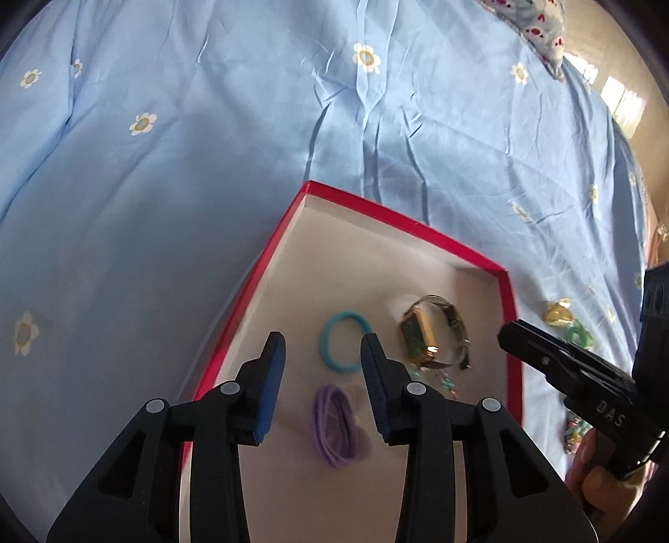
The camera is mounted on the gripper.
How far is the point at (290, 304) located from the point at (176, 178)?
Options: 12.3cm | 18.6cm | 28.2cm | 42.8cm
18.6cm
Taking depth into account, what's the distance between the point at (485, 143) and the point at (160, 136)?
Options: 89.0cm | 48.8cm
48.8cm
Give the depth of the point at (401, 130) relative to the camera.
Options: 67.2cm | 31.2cm | 144.9cm | 14.5cm
31.2cm
